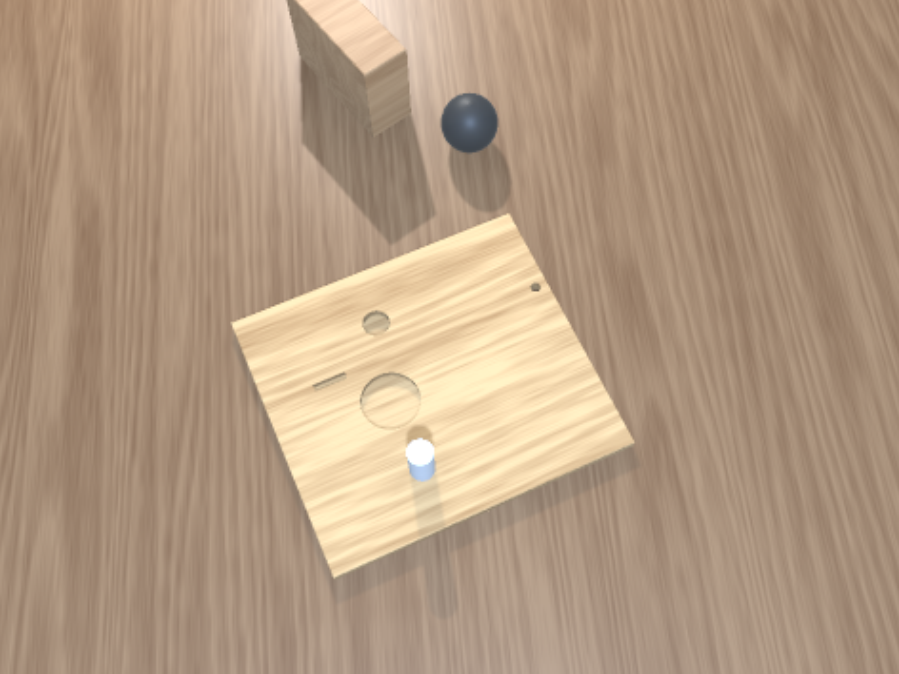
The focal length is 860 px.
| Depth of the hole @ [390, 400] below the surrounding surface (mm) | 5 millimeters |
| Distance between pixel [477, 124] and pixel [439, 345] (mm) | 167 millimeters |
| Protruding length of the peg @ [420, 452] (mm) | 38 millimeters |
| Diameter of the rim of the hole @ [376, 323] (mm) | 19 millimeters |
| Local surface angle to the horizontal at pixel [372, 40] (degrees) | 0° |
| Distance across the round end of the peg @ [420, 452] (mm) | 17 millimeters |
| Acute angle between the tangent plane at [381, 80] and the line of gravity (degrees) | 0° |
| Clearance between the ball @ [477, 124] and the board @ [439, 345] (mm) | 55 millimeters |
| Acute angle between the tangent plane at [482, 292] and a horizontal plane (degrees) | 0° |
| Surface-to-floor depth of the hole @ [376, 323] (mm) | 7 millimeters |
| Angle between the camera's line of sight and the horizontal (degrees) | 66° |
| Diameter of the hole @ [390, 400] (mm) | 41 millimeters |
